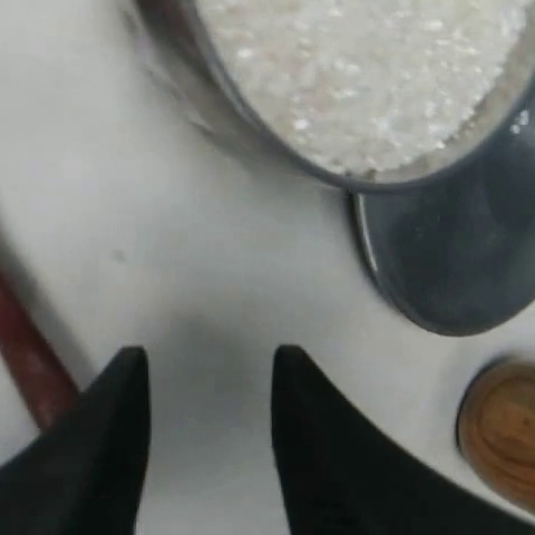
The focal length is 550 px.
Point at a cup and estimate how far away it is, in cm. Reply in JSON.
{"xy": [515, 436], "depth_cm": 26.4}
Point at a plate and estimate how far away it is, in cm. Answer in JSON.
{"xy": [474, 256], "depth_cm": 26.6}
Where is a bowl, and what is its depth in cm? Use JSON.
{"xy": [217, 94], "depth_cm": 9.7}
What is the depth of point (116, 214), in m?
0.16
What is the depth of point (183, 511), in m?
0.20
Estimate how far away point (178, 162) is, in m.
0.17
